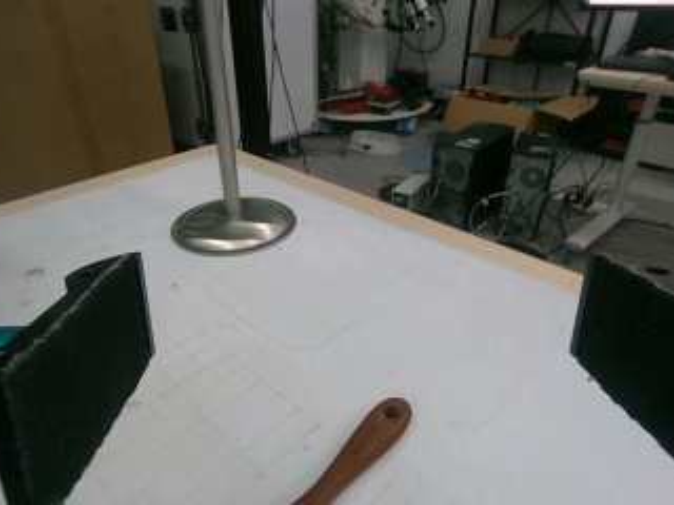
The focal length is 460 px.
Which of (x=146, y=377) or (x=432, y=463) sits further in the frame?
(x=146, y=377)

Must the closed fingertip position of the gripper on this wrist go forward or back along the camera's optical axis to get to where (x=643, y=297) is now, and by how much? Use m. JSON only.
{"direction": "back", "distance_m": 0.035}

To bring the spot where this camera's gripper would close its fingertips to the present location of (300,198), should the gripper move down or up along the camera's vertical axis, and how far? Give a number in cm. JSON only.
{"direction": "up", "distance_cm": 7.8}

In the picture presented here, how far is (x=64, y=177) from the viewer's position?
179.4 centimetres

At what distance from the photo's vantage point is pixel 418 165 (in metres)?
2.59

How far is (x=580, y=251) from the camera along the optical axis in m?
1.67

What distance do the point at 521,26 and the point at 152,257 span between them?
3.22 metres

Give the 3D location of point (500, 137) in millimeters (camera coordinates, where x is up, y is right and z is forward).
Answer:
(439, 620, 1779)

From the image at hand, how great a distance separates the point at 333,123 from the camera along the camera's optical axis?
3.08 meters

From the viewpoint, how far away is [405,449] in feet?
0.94

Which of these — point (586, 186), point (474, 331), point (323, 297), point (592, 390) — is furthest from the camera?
point (586, 186)

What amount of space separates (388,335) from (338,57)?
3168 mm

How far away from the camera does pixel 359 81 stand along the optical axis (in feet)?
10.36

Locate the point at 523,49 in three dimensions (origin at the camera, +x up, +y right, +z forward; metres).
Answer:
(1.248, 1.139, 2.857)

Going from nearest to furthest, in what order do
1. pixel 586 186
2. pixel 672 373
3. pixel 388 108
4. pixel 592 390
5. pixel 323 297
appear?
pixel 672 373 < pixel 592 390 < pixel 323 297 < pixel 586 186 < pixel 388 108

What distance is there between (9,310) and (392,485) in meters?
0.37

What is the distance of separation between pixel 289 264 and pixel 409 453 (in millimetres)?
238

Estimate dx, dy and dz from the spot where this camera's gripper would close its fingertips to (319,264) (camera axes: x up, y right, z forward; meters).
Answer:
(-0.006, -0.022, 0.360)

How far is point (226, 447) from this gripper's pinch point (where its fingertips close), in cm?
22.2

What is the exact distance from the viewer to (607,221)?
5.861ft

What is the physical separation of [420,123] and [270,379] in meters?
3.18

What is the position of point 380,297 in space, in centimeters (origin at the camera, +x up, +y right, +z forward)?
(-4.1, 3.9, 42.4)

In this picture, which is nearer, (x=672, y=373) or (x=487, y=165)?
(x=672, y=373)

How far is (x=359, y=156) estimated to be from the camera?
2695mm

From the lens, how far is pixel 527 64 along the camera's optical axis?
3.04m

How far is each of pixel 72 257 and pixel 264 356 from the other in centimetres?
27.5
